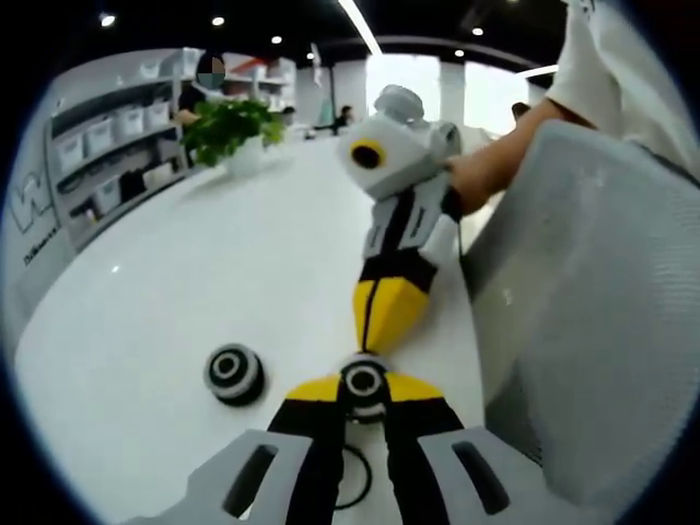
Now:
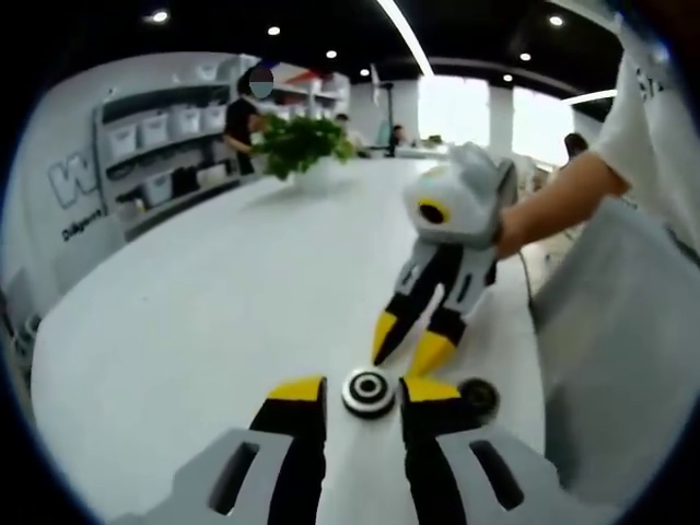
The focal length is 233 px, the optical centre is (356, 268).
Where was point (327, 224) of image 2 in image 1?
[246, 202]
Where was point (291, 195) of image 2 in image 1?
[225, 180]
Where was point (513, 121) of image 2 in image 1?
[465, 95]
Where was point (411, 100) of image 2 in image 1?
[360, 79]
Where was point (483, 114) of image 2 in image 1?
[434, 89]
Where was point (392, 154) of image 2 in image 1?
[336, 133]
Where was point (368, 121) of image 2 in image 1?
[312, 104]
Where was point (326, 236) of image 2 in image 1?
[241, 213]
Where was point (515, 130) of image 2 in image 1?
[467, 104]
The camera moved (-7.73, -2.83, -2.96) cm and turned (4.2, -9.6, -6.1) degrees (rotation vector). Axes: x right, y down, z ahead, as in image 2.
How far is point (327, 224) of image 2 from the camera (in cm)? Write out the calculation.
Match in image 1: (246, 202)
Lens distortion: too large to triangulate
Depth by eye ~ 51.1 cm
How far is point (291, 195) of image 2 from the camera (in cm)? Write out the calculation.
Match in image 1: (225, 180)
Lens distortion: too large to triangulate
Depth by eye ~ 78.7 cm
